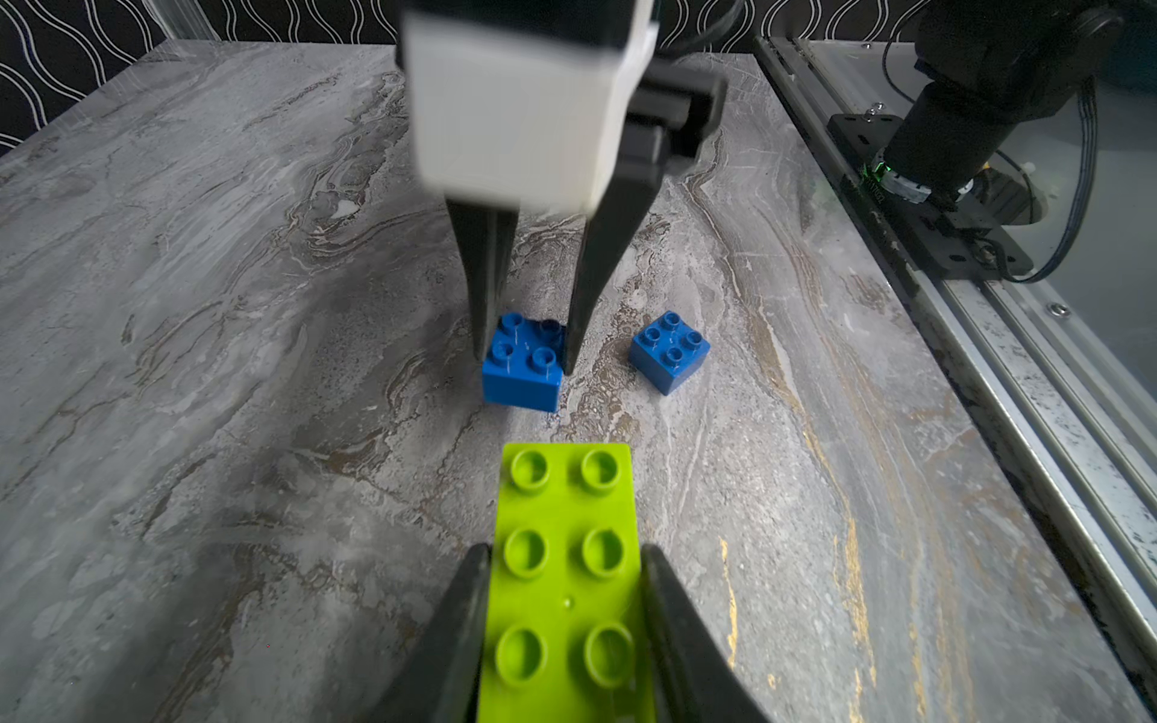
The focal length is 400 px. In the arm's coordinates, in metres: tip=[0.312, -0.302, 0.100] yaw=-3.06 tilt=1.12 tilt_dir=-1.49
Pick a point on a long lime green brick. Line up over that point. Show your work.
Long lime green brick: pixel (564, 654)
Where the gripper would land: (570, 570)
Gap right in the image ≈ -0.001 m
Gap up in the image ≈ -0.015 m
Image right, in the arm's axes = (cos(yaw), sin(yaw)) = (cos(-3.06), sin(-3.06)) = (-0.997, -0.082)
Image up, in the arm's axes = (-sin(yaw), cos(yaw)) = (0.082, -0.997)
Move = gap right × image right + gap up × image up = -0.001 × (-0.997, -0.082) + (-0.015) × (0.082, -0.997) = (0.000, 0.015) m
Goal = tip + move = (0.312, -0.302) + (0.000, 0.015) = (0.312, -0.287) m
Length of the move = √(0.000² + 0.015²) = 0.015 m
Already lined up (within 0.02 m)? 0.015 < 0.02, so yes
